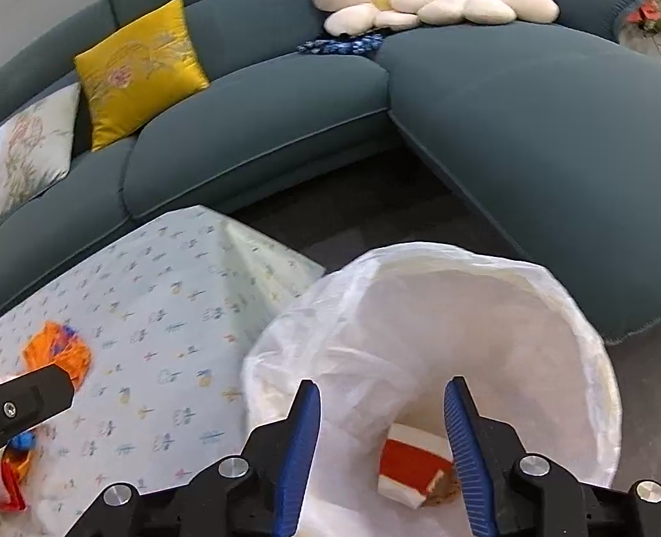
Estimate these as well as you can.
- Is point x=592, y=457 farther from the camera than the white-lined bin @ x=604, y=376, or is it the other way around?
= white-lined bin @ x=604, y=376
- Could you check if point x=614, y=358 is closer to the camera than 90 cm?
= yes
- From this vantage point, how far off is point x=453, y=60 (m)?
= 0.772
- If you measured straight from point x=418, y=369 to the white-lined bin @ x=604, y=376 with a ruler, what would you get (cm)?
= 21.4
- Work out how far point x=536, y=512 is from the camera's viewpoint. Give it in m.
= 0.059
